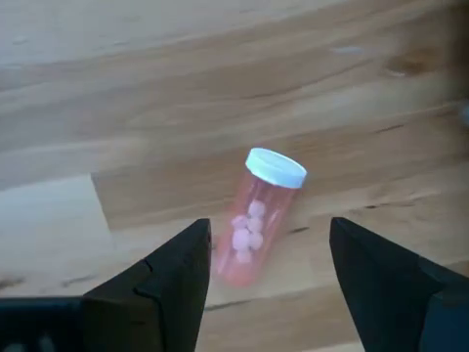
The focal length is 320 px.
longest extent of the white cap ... 1.2 inches
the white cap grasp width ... 0.6 inches
